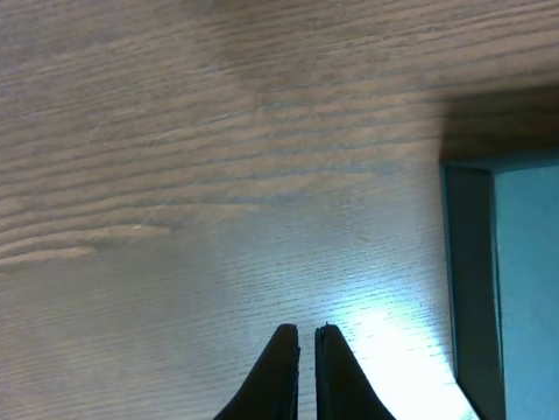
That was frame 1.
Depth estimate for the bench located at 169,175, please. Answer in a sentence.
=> It's roughly 29.0 cm from the lens.
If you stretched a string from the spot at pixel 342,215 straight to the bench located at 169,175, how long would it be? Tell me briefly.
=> Approximately 13.3 cm.
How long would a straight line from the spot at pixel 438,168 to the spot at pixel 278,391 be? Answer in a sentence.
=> That's roughly 25.1 cm.
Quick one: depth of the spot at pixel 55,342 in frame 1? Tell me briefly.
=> Roughly 31.7 cm from the viewpoint.
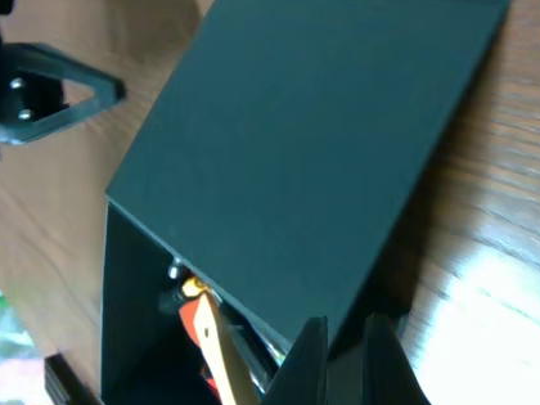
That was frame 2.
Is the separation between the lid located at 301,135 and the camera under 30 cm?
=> Yep.
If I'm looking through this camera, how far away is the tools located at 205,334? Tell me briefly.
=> Maybe 30.5 cm.
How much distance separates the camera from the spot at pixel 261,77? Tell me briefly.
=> Around 24.8 cm.
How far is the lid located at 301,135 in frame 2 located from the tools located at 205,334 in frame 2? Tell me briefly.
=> Somewhere around 16.8 cm.
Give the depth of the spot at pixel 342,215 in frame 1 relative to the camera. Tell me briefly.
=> Depth: 28.4 cm.
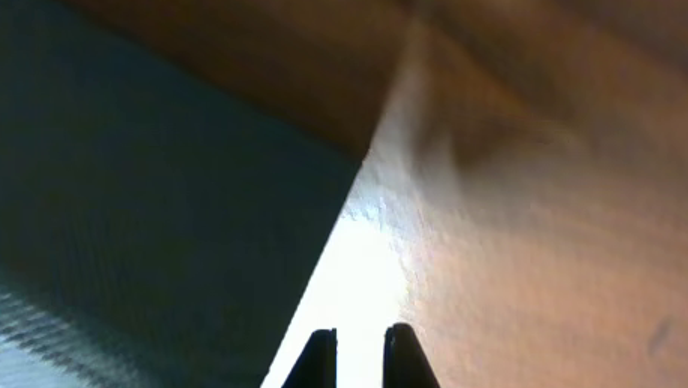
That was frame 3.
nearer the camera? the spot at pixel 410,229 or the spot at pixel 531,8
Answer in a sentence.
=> That's the spot at pixel 531,8.
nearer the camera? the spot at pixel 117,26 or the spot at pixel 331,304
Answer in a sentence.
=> The spot at pixel 117,26 is nearer the lens.
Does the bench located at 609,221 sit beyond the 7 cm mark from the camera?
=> Yep.
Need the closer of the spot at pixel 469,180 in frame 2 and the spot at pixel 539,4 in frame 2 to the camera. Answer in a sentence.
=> The nearer one is the spot at pixel 539,4 in frame 2.
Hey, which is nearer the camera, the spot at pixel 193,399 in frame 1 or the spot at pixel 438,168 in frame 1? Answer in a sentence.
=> The spot at pixel 438,168 in frame 1 is nearer.
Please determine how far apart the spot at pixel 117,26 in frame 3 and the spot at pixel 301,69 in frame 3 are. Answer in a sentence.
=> My estimate is 5.0 cm.
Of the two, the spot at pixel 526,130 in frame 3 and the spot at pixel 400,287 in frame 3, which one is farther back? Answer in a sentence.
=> That's the spot at pixel 400,287 in frame 3.
